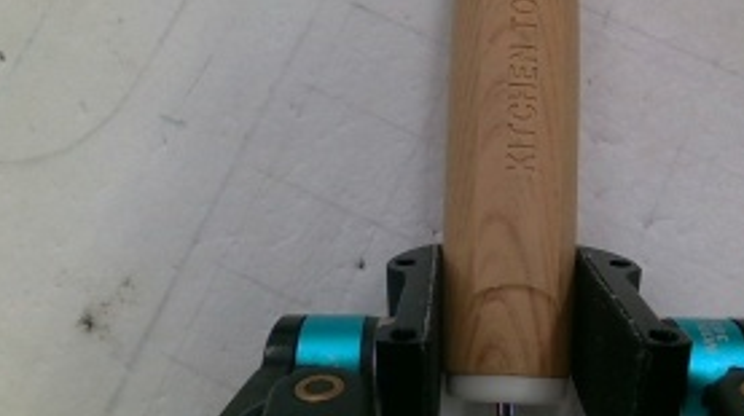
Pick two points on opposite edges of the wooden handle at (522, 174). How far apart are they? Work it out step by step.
Actual size ~ 1.9 cm
Edge pixels: (447, 171), (573, 176)
Apparent size = sqrt((573 - 447)**2 + (176 - 171)**2) = 126 px
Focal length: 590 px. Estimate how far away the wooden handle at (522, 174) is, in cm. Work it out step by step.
Distance = focal length * actual size / apparent size = 590 * 1.9 / 126 = 8.9 cm
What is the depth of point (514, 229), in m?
0.085
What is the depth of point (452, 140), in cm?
9.1
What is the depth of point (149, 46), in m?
0.118
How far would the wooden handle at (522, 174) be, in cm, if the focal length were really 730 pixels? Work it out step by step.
Distance = focal length * actual size / apparent size = 730 * 1.9 / 126 = 11.0 cm
